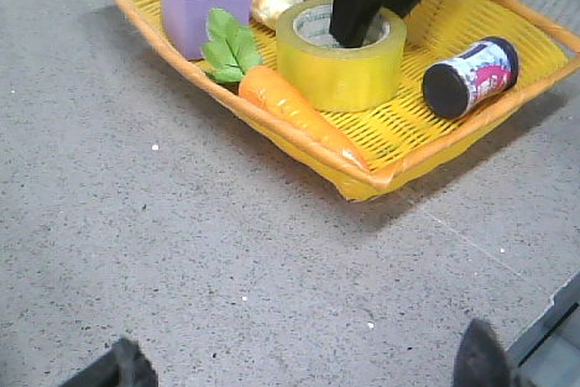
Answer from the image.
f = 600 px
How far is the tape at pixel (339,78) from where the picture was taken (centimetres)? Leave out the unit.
49.1
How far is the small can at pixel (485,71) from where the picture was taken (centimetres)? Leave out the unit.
49.6
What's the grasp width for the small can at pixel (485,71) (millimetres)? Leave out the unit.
41
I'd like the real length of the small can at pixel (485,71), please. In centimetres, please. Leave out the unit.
8.5
